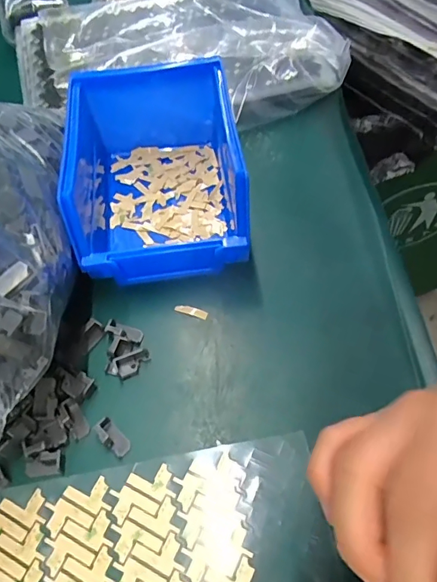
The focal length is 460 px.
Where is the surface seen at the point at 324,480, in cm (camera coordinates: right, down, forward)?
(3.9, 6.9, 16.8)

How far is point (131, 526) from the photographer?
9.13 inches

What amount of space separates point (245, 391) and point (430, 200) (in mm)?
630

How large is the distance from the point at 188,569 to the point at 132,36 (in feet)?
1.402

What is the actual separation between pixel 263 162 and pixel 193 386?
0.190 meters

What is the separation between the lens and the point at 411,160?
0.614 meters

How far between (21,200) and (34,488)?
0.151m

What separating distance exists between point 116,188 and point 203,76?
0.334ft

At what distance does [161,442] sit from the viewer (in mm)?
253

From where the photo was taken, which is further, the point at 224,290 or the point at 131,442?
the point at 224,290

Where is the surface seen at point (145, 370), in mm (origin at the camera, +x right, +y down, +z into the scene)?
(-43, 47, 275)

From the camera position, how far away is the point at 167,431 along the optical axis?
0.256 meters

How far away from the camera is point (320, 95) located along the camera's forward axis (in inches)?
14.94

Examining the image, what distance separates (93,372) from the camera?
0.907ft

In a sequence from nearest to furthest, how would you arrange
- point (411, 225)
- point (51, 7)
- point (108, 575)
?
point (108, 575)
point (51, 7)
point (411, 225)

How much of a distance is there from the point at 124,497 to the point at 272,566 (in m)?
0.080

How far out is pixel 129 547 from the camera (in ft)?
0.745

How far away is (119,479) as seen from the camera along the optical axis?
0.244 m

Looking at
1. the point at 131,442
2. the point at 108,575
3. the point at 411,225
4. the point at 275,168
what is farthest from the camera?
the point at 411,225

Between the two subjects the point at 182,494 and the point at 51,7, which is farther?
the point at 51,7

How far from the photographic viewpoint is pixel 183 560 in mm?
223

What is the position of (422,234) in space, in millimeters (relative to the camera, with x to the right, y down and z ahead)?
(378, -104, 853)

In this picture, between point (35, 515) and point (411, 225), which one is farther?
point (411, 225)
